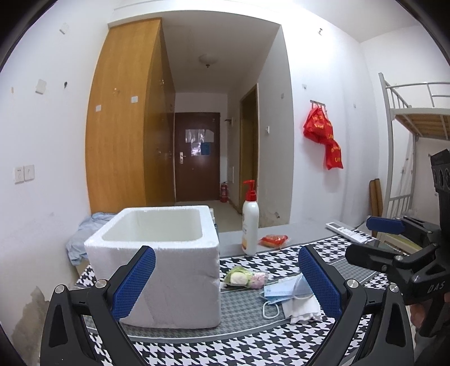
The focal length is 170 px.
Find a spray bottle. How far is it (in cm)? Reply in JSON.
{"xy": [250, 210], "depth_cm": 42.8}
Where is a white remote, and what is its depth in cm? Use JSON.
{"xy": [358, 238], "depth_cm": 44.8}
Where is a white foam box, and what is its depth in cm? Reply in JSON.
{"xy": [180, 296], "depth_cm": 19.4}
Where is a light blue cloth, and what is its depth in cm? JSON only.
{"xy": [91, 224], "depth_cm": 109.8}
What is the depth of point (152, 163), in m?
1.634
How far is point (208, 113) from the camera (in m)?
3.657
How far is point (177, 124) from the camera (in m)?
3.570
